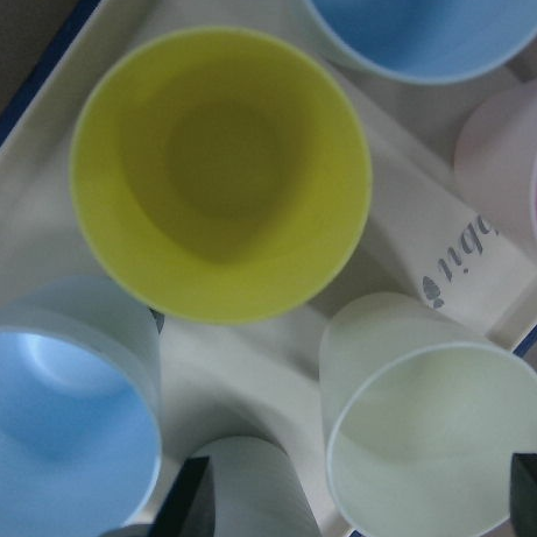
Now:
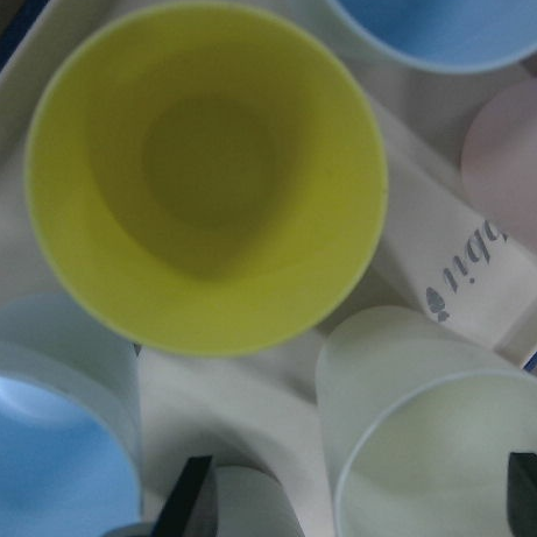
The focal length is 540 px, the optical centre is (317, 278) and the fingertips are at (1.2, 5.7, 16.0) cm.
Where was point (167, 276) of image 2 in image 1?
[185, 259]
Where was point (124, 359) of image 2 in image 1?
[147, 330]
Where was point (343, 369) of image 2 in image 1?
[339, 346]
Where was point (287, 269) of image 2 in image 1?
[288, 254]
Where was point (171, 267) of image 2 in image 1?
[189, 251]
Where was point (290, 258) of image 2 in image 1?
[292, 244]
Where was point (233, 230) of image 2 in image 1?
[245, 219]
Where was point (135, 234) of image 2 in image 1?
[159, 223]
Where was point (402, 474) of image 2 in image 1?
[392, 443]
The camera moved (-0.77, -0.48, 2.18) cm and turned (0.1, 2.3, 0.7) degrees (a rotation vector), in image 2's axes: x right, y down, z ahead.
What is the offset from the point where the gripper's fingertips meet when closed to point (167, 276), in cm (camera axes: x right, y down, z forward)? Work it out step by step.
In image 1: (185, 259)
Lens distortion: small
Without the rotation = (185, 259) rotated by (-0.1, -2.3, -0.7) degrees = (162, 262)
Parallax in y = 262 - 276 = -14 px
Pixels from centre = 262 - 278 = -16 px
Depth = (focal length · move down - pixels from centre · move ahead) / parallax = (540 · (-0.48) - (-16) · 2.18) / (-14) = (-259.2 - (-34.88)) / (-14) = -224.32 / (-14) = 16.0 cm
Right of the camera = (x - centre x) · depth / focal length = (167 - 317) · 16.0 / 540 = -4.4 cm
Down from the camera = (y - centre y) · depth / focal length = (276 - 278) · 16.0 / 540 = -0.1 cm
From the fingertips = (right, down, depth) - fingertips = (-4.4, -0.1, 16.0) - (1.2, 5.7, 16.0) = (-5.6, -5.8, 0.0) cm
Between the fingers? no
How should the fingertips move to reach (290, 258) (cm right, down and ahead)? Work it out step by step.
In image 1: (292, 244)
Lens distortion: small
Without the rotation = (292, 244) rotated by (-0.1, -2.3, -0.7) degrees = (270, 245)
Parallax in x = 270 - 290 = -20 px
Pixels from centre = 270 - 317 = -47 px
Depth = (focal length · move right - pixels from centre · move ahead) / parallax = (540 · (-0.77) - (-47) · 2.18) / (-20) = (-415.8 - (-102.46)) / (-20) = -313.34 / (-20) = 15.7 cm
Right of the camera = (x - centre x) · depth / focal length = (290 - 317) · 15.7 / 540 = -0.8 cm
Down from the camera = (y - centre y) · depth / focal length = (258 - 278) · 15.7 / 540 = -0.6 cm
From the fingertips = (right, down, depth) - fingertips = (-0.8, -0.6, 15.7) - (1.2, 5.7, 16.0) = (-2.0, -6.3, -0.3) cm
Between the fingers? no
